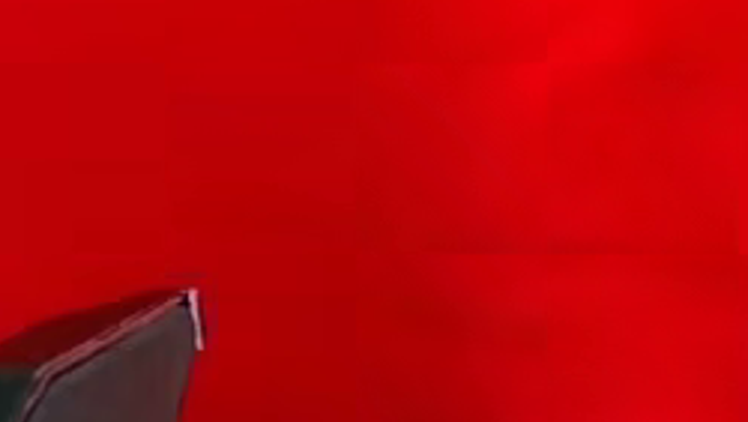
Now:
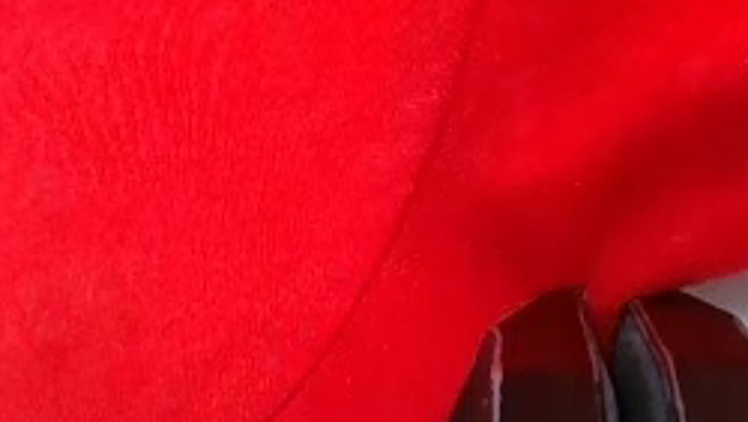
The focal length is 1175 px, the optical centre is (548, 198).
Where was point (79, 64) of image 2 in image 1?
out of view
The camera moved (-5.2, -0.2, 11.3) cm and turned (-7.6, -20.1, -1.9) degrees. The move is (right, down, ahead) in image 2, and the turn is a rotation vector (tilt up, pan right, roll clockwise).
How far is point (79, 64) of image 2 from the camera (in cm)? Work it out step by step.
In image 1: out of view, so can't triangulate
Estimated depth ≈ 12.6 cm
